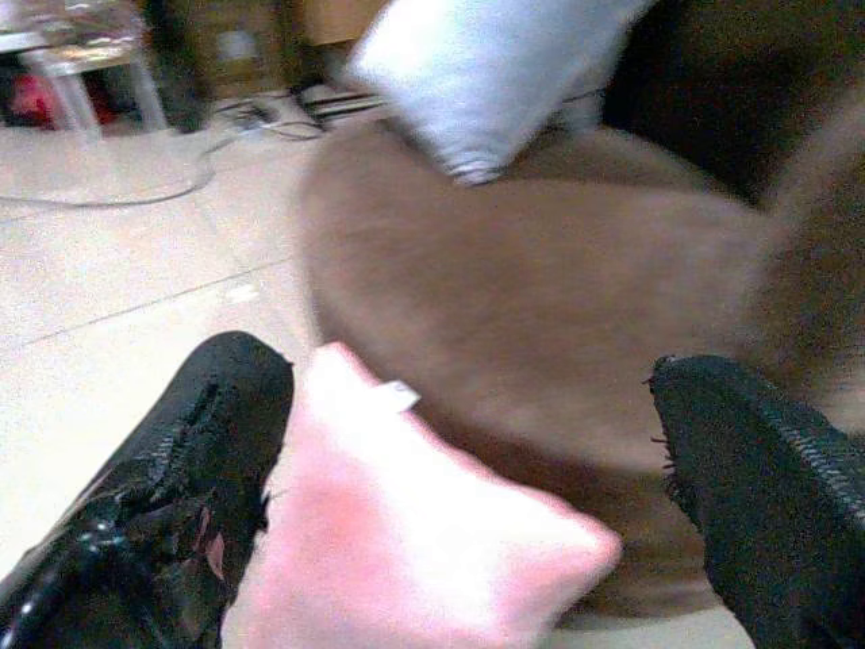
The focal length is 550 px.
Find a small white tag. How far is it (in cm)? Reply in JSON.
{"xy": [395, 395], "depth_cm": 44.4}
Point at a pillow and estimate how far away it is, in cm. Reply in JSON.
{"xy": [473, 73], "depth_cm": 56.7}
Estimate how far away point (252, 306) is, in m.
1.12
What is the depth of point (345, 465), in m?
0.42
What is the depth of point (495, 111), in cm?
57.2
